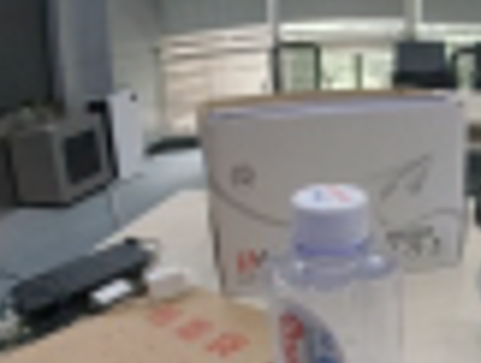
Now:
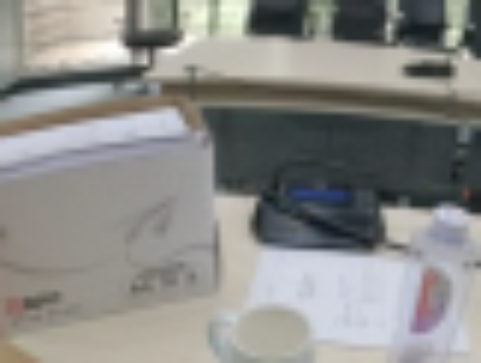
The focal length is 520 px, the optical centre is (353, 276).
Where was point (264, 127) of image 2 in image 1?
hidden
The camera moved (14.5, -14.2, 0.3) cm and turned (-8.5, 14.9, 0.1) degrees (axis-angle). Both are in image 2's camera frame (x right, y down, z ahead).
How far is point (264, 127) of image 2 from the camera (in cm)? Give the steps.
Match in image 1: hidden, so can't triangulate
Depth ~ 210.5 cm
